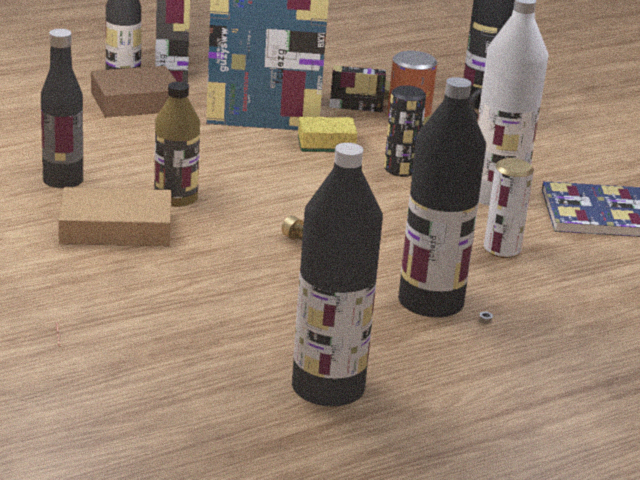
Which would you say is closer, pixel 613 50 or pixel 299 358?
pixel 299 358

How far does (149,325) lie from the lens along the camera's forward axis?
1771 millimetres

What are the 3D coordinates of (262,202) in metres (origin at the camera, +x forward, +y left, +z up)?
(2.083, 0.085, 0.055)

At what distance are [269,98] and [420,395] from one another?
760mm

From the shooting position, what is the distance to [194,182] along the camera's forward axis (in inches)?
80.69

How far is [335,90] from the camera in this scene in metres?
2.387

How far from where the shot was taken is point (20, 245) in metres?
1.923

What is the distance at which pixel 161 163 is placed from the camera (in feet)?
6.645

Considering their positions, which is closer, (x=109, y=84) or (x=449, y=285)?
(x=449, y=285)

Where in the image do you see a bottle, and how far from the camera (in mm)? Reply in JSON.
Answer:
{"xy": [337, 284], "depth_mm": 1567}

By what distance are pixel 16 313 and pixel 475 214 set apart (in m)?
0.591

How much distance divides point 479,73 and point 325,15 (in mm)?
335

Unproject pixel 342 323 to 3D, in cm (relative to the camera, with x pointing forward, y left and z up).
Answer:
(159.2, -2.5, -9.4)

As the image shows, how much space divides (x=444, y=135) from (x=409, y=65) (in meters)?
0.601

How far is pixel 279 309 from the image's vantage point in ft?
5.991

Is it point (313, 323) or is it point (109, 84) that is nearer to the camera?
point (313, 323)

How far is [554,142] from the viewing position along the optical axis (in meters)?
2.344

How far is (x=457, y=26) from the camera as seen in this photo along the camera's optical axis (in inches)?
110.13
